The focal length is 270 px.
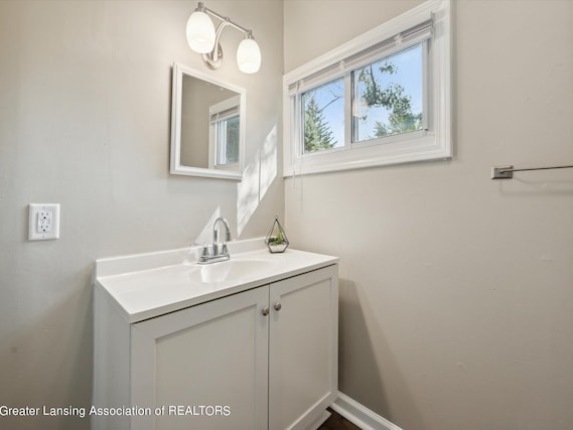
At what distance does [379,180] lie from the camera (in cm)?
127

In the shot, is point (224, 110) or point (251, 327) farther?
point (224, 110)

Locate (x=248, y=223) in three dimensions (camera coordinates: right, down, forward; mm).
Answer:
(-219, 46, 1548)

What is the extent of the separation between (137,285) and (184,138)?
2.25 feet

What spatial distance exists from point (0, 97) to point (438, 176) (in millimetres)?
1565

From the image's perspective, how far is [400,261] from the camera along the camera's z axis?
1209 millimetres

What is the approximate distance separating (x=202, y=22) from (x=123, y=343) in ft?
4.16

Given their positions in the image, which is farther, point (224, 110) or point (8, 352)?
point (224, 110)

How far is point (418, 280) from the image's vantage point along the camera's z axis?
3.80 ft

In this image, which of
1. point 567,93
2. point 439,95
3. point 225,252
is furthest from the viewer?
point 225,252

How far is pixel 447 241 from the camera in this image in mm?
1075

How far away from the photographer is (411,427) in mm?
1182

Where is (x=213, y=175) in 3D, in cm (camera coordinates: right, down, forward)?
(-37, -20, 137)

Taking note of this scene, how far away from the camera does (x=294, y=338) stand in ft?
3.63

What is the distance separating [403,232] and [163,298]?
989 millimetres

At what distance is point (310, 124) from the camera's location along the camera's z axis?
1651 millimetres

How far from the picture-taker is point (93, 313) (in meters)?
1.03

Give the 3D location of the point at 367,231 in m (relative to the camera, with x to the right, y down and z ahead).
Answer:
(0.40, 0.08, 1.32)

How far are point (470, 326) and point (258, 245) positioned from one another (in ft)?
3.50

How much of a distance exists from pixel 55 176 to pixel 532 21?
1716 millimetres

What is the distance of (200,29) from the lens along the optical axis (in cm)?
117

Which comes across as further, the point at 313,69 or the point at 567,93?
the point at 313,69

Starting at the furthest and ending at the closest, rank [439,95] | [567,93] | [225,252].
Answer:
[225,252] > [439,95] > [567,93]
